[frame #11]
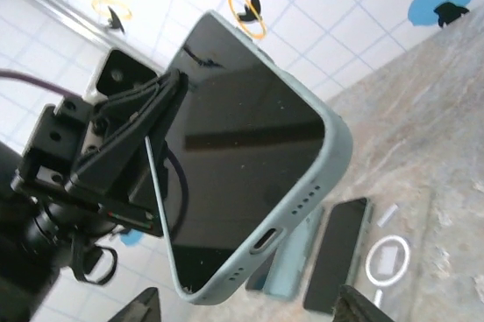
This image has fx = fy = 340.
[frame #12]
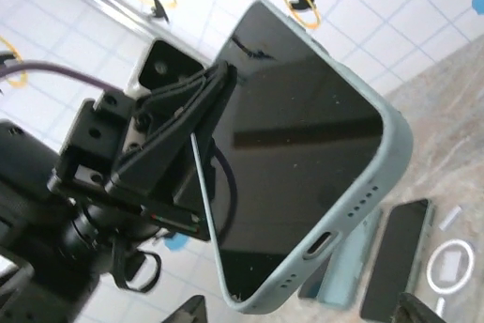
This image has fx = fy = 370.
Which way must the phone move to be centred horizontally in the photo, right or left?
Left
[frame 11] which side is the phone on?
Right
